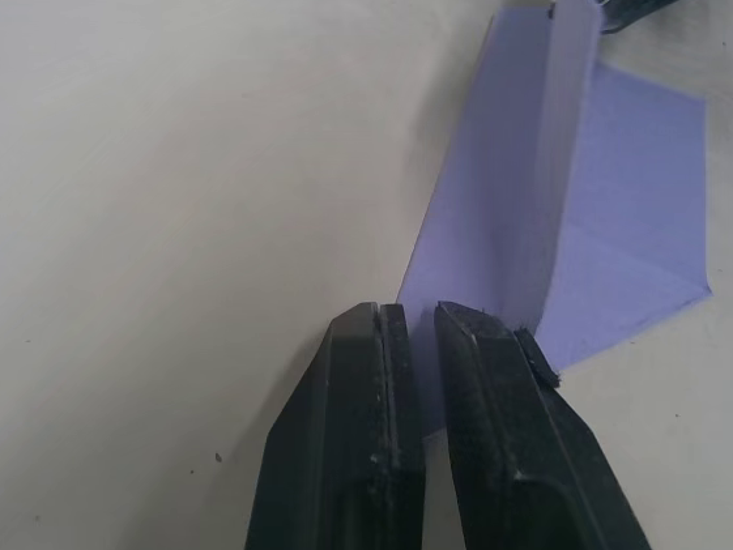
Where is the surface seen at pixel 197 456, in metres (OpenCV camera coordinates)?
(-0.029, 0.031, 0.088)

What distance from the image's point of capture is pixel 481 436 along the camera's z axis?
64 mm

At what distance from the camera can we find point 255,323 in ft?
0.330

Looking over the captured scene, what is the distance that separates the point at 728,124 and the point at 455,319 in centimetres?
13.3

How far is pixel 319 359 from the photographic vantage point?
0.073 m

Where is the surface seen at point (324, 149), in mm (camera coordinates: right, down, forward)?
(-10, -31, 126)

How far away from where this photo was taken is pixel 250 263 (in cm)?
10.7

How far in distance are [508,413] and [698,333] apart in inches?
3.04

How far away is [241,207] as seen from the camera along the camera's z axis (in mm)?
113

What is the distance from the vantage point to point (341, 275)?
0.357 feet

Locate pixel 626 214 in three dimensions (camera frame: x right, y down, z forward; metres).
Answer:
(0.064, -0.015, 0.125)

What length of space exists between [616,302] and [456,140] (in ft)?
0.178

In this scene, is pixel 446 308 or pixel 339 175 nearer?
pixel 446 308

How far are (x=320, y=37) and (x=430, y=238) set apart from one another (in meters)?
0.074

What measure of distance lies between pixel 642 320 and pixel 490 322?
2.05 inches

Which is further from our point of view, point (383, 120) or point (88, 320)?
point (383, 120)

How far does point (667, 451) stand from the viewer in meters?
0.101

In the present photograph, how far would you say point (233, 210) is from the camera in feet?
0.369

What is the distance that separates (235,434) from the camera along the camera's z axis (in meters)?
0.090

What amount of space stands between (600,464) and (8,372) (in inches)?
3.77

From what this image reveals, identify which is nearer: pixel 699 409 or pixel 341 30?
pixel 699 409
